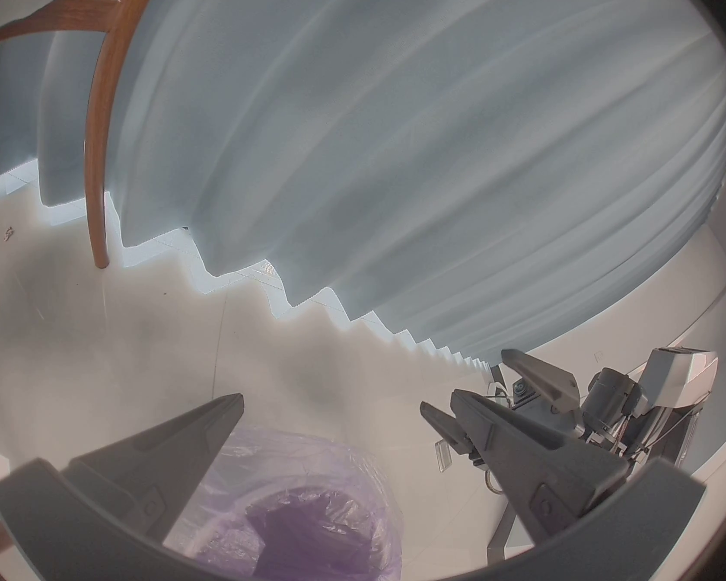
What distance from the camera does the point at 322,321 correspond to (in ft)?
2.103

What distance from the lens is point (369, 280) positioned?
0.624 m

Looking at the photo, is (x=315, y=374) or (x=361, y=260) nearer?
(x=361, y=260)

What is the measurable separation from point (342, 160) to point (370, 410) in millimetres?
617

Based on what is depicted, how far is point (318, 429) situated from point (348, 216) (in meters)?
0.461

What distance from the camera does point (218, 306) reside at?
42.3cm

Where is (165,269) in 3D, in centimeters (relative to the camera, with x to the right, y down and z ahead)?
(-40.8, -4.2, 35.9)

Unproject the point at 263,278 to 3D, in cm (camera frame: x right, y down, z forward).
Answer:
(-26.2, -3.2, 55.4)

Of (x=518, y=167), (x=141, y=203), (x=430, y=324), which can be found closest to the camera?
(x=141, y=203)

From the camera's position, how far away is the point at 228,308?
441 millimetres

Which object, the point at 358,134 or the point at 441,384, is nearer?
the point at 358,134

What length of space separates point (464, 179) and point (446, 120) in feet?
0.356

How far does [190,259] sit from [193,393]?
0.960ft

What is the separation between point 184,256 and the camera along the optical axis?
0.407 m

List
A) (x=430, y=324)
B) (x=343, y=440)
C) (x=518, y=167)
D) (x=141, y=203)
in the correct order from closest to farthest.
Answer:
1. (x=141, y=203)
2. (x=518, y=167)
3. (x=343, y=440)
4. (x=430, y=324)

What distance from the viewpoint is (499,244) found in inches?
22.23

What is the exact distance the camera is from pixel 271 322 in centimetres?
51.0

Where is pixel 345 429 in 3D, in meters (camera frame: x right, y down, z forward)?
(-0.038, 0.343, 0.502)

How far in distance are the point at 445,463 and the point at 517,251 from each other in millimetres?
796

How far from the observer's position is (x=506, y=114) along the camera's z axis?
0.250 m

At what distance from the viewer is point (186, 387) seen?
297mm

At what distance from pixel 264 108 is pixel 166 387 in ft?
1.530

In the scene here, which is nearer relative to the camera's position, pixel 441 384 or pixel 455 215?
pixel 455 215
